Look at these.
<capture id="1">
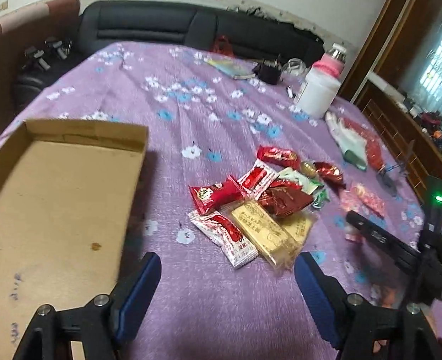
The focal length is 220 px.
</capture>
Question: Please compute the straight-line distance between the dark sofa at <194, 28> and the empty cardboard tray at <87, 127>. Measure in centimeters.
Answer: Around 128.1 centimeters, point to point.

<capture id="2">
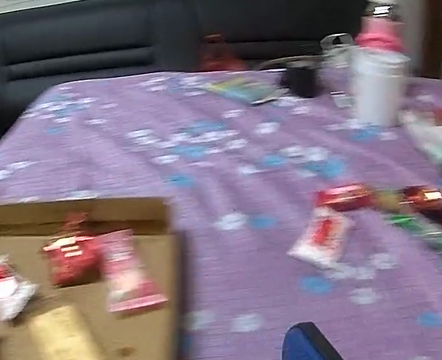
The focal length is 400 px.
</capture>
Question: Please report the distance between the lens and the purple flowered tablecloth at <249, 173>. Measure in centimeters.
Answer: Its depth is about 46.9 centimeters.

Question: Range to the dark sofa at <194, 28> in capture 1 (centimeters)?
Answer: It's 114.9 centimeters away.

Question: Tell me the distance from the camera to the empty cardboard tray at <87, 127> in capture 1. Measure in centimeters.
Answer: It's 23.8 centimeters away.

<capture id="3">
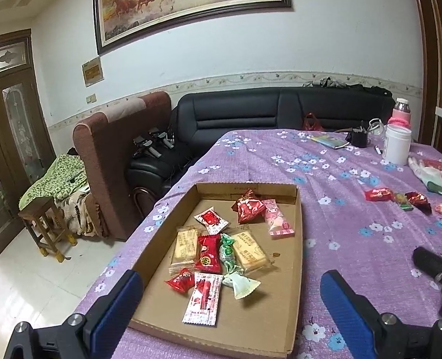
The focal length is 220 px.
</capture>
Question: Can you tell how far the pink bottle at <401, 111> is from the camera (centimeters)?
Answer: Around 52.0 centimeters.

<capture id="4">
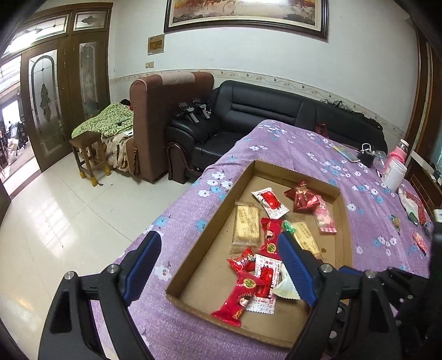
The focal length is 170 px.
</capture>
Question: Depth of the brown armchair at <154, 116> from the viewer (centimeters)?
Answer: It's about 113.3 centimeters away.

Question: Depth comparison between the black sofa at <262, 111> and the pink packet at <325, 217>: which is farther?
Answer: The black sofa sits farther back.

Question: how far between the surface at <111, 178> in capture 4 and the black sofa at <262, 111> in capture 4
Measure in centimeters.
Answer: The distance is about 164.2 centimeters.

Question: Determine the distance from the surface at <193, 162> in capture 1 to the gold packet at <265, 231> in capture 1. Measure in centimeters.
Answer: 12.8 centimeters or so.

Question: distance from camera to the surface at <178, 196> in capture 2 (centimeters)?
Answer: 43.4 centimeters, roughly.

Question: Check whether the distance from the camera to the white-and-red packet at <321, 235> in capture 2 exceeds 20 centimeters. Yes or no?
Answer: Yes.

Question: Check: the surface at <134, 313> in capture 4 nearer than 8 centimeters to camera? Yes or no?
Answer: No.

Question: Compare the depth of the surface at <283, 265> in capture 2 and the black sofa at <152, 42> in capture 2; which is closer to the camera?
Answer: The nearer one is the surface at <283, 265> in capture 2.

